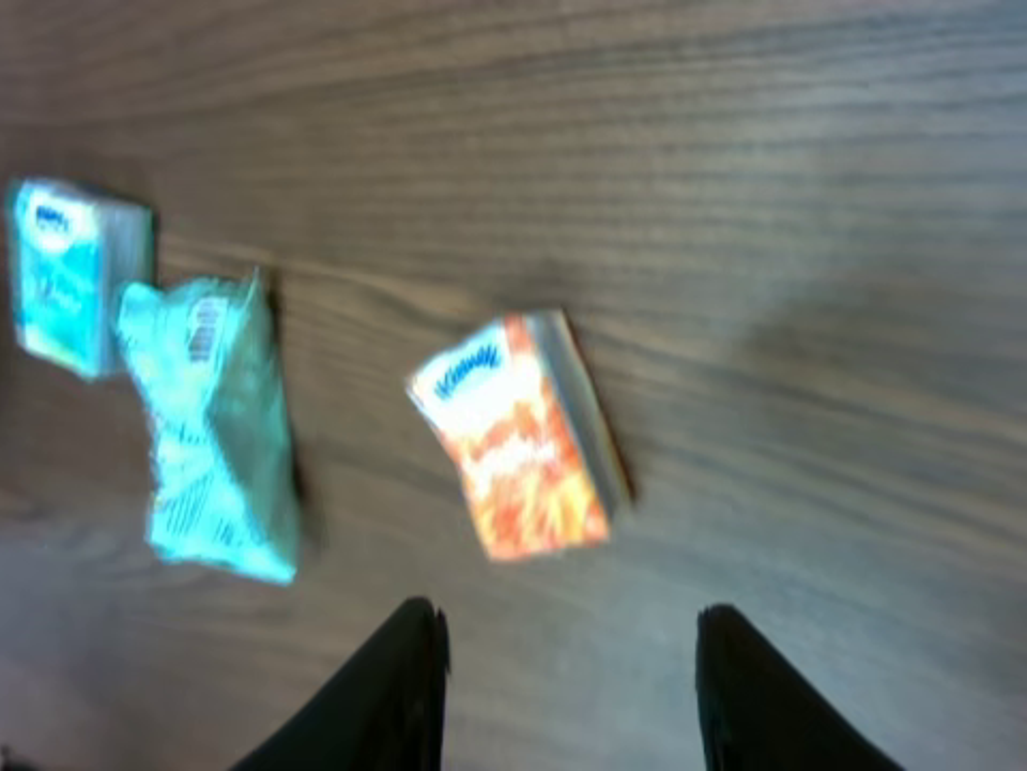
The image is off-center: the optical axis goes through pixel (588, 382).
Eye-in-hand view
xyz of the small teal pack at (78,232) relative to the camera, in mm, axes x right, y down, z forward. (-207, -61, 279)
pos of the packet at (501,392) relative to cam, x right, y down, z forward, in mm (-27, 3, 217)
